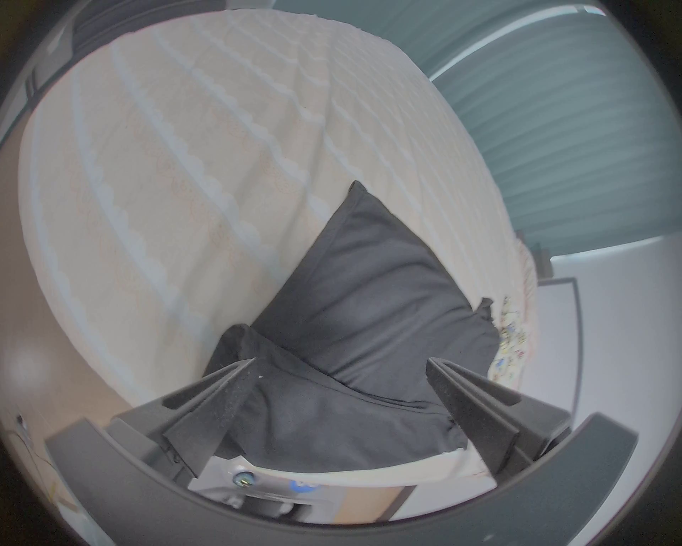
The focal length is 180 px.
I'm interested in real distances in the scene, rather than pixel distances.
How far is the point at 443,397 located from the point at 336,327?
11.3cm

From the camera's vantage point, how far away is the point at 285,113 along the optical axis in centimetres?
17.1

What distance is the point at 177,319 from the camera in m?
0.106

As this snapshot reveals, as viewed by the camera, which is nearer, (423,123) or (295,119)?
(295,119)

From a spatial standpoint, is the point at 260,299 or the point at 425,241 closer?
the point at 260,299

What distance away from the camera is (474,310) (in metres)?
0.368

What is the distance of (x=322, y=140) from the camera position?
0.193m

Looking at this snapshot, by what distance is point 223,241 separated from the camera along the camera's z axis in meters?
0.131

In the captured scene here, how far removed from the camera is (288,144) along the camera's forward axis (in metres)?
0.170

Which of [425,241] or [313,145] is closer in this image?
[313,145]

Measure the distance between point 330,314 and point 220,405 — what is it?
0.392 feet

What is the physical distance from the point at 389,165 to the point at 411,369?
30.0cm

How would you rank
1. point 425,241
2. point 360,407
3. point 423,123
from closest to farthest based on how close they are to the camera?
1. point 360,407
2. point 425,241
3. point 423,123

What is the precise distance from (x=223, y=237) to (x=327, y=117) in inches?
8.19

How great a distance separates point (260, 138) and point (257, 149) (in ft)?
0.050

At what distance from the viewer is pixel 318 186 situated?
18.4 centimetres

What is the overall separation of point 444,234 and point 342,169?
0.234 meters

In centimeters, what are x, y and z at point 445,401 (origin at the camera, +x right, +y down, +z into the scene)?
(4.9, 6.0, 6.8)

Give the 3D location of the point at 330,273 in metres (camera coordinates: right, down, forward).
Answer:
(-0.009, 0.000, 0.174)

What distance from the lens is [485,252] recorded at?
472 millimetres

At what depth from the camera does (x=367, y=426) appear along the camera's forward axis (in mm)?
173

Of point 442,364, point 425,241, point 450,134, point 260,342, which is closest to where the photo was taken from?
point 442,364

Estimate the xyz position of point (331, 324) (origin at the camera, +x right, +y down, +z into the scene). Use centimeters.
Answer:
(-0.8, 4.7, 16.7)
